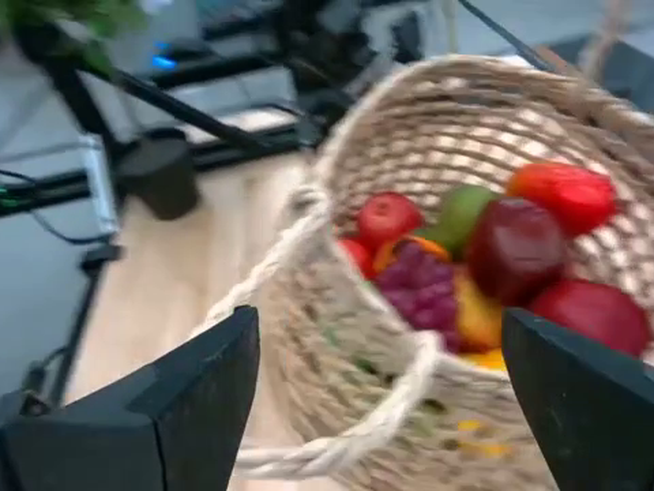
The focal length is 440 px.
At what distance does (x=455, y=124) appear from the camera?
43.0 cm

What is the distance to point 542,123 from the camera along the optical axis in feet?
1.272

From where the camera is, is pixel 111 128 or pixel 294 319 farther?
pixel 111 128

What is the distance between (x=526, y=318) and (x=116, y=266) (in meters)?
0.640

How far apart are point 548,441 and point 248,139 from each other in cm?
74.2

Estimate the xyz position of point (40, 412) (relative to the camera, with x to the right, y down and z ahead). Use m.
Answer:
(-0.283, 0.165, 0.446)

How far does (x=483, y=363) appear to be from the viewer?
318 mm

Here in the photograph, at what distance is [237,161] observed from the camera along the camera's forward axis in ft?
2.568

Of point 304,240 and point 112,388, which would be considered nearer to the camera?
point 112,388

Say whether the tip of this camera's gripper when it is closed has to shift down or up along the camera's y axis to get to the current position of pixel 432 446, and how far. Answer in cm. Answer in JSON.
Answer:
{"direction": "down", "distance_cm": 9.7}

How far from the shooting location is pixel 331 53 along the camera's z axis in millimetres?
519

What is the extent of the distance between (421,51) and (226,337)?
20.99 inches

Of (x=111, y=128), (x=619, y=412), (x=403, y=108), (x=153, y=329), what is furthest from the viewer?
(x=111, y=128)

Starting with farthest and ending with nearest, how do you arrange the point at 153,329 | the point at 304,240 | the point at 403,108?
the point at 153,329
the point at 403,108
the point at 304,240

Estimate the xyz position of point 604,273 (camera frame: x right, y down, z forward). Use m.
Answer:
(0.243, 0.024, 0.373)

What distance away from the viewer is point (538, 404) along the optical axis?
87 millimetres

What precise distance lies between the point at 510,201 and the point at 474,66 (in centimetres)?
11.2

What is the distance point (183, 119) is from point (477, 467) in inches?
25.70

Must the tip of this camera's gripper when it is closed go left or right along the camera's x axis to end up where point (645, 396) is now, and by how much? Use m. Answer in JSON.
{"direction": "right", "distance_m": 0.030}

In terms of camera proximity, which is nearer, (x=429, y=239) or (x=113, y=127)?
(x=429, y=239)

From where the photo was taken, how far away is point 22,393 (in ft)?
1.438

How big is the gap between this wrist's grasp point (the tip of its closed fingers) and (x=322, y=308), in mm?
170

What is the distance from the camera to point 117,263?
64.1cm

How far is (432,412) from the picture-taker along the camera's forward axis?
23.9 centimetres

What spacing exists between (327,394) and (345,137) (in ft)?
0.580

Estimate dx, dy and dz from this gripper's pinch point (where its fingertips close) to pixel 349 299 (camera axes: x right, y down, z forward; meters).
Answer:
(-0.003, 0.010, 0.137)

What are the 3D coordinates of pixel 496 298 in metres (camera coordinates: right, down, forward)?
(0.133, 0.041, 0.341)
